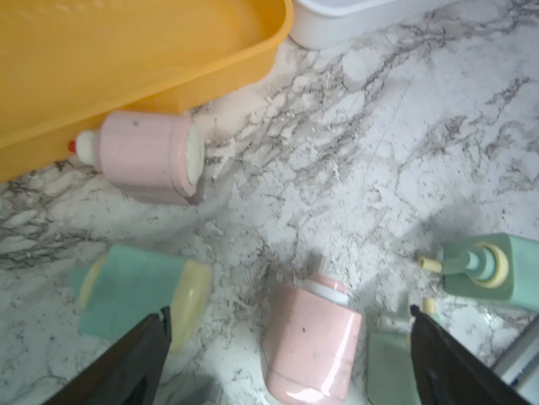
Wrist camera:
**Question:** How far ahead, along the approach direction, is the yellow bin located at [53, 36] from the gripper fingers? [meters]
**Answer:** The yellow bin located at [53, 36]: 0.246 m.

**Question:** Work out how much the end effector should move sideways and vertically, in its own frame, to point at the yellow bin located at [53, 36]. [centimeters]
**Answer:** Move 24.6 cm left and 9.4 cm up.

